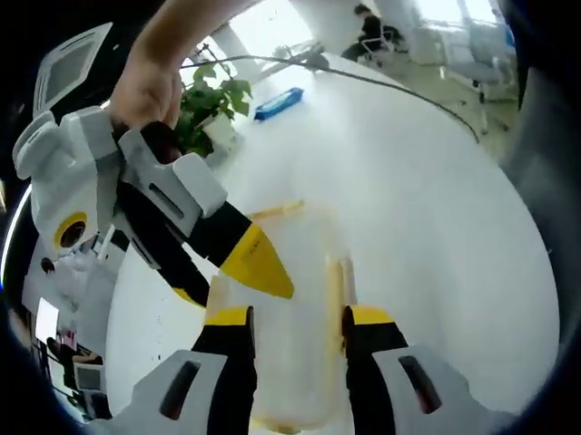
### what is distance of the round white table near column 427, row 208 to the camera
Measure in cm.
17.5

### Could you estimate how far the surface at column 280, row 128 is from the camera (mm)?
459

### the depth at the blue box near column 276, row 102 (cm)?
53.8

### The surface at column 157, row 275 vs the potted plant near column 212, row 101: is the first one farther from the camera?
no

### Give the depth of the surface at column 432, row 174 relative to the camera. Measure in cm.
19.2

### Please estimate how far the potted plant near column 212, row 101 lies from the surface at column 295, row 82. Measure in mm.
515

